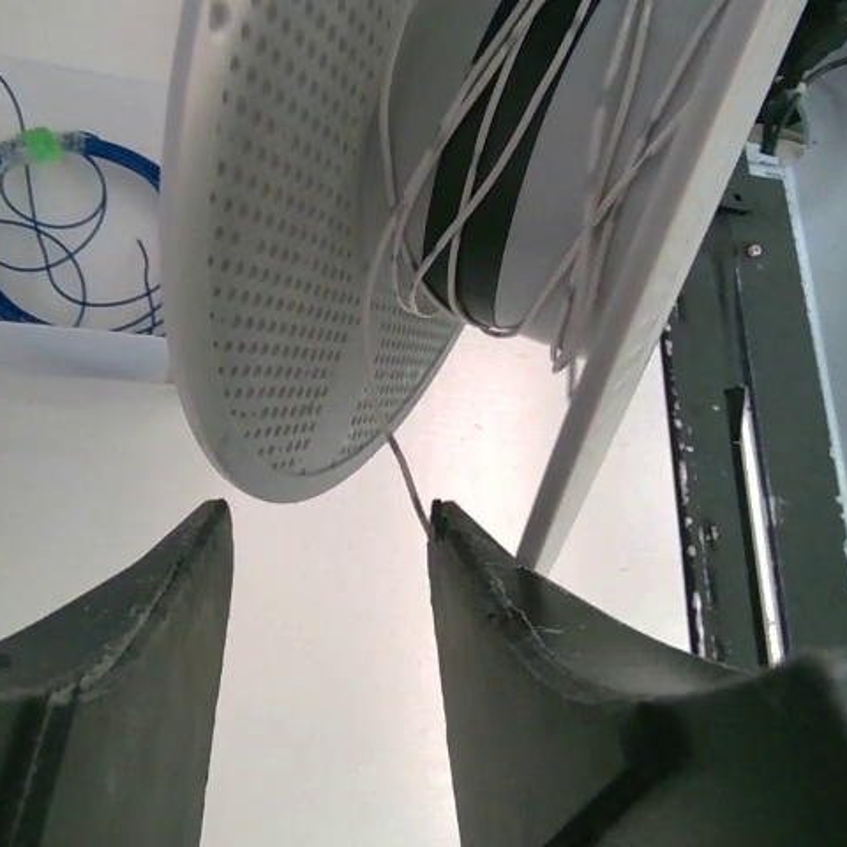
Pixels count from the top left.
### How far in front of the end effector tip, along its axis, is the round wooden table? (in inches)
I can't spot any round wooden table.

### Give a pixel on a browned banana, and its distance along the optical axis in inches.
I can't find the browned banana in this picture.

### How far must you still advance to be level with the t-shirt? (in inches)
The camera can't see the t-shirt from here.

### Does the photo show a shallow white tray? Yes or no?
Yes

